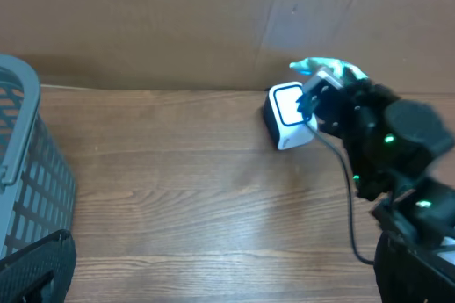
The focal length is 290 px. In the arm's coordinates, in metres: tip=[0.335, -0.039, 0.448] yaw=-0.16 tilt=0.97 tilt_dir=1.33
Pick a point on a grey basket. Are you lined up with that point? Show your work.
Grey basket: at (8, 183)
Going straight down, the gripper lands at: (192, 292)
Gap right in the image ≈ -0.201 m
Gap up in the image ≈ 0.089 m
Image right, in the arm's axes = (cos(yaw), sin(yaw)) = (cos(-0.16), sin(-0.16)) = (0.987, -0.159)
Image up, in the arm's axes = (-sin(yaw), cos(yaw)) = (0.159, 0.987)
Move = gap right × image right + gap up × image up = -0.201 × (0.987, -0.159) + 0.089 × (0.159, 0.987) = (-0.184, 0.120) m
Goal = tip + move = (0.335, -0.039) + (-0.184, 0.120) = (0.151, 0.081) m
Distance to move = √((-0.184)² + 0.120²) = 0.220 m
Lined up (within 0.02 m)? 0.220 ≥ 0.02, so no
